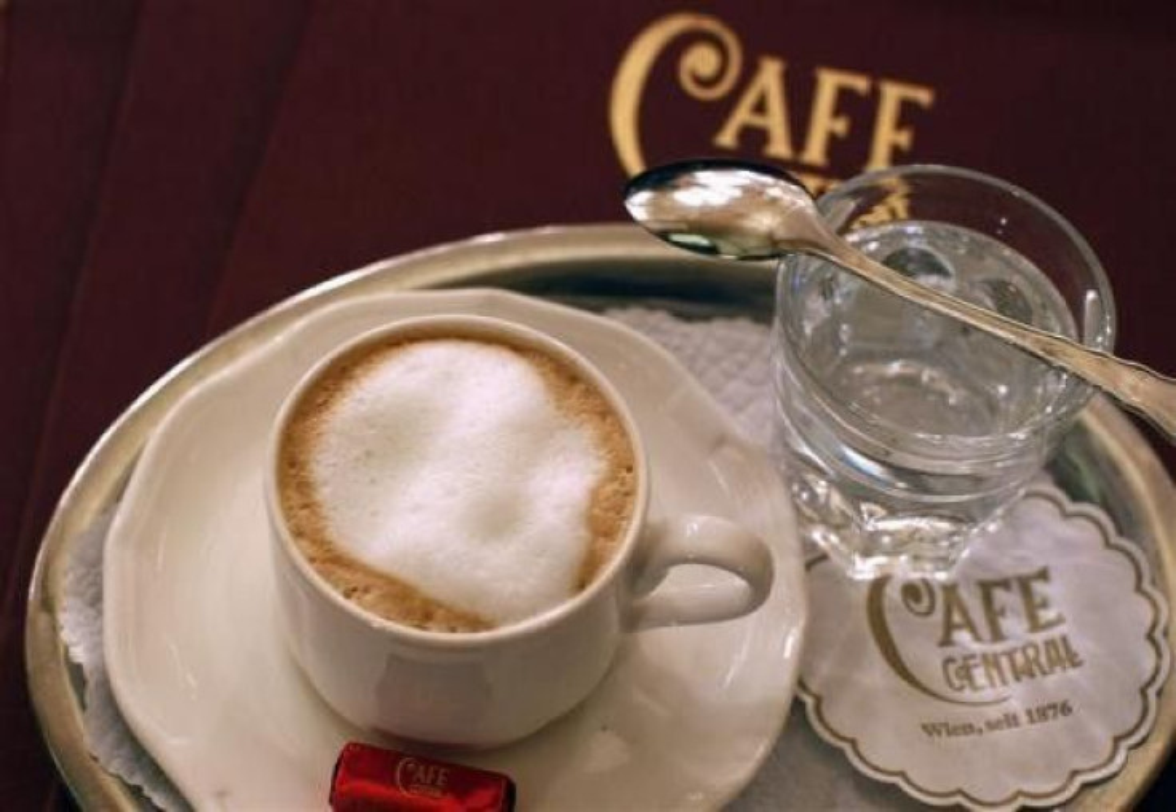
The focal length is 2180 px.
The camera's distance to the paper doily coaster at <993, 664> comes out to 19.3 inches.
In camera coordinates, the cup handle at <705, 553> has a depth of 17.4 inches.
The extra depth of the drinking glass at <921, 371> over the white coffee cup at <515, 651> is 4.4 inches.
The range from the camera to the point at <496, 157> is 23.7 inches.
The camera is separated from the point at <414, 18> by 24.8 inches.
